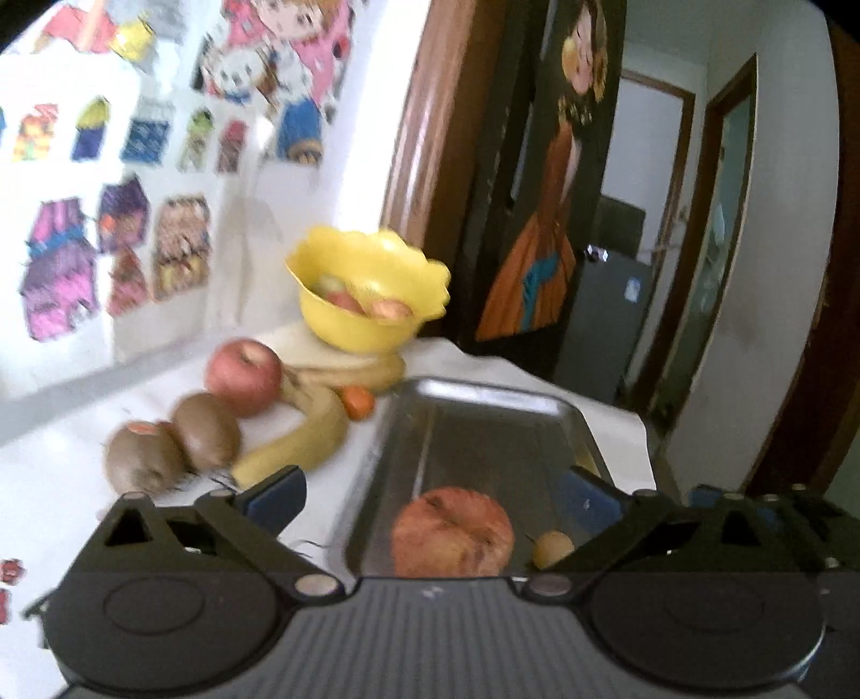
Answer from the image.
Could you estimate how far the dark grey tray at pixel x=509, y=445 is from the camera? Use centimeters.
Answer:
Approx. 37.4 cm
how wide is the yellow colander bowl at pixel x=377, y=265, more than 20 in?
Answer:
No
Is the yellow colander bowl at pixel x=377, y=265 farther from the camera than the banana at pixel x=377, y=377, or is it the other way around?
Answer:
The yellow colander bowl
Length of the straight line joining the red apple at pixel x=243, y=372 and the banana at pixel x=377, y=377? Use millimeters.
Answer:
Approx. 145 mm
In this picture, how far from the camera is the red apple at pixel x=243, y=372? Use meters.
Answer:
Approx. 0.307 m
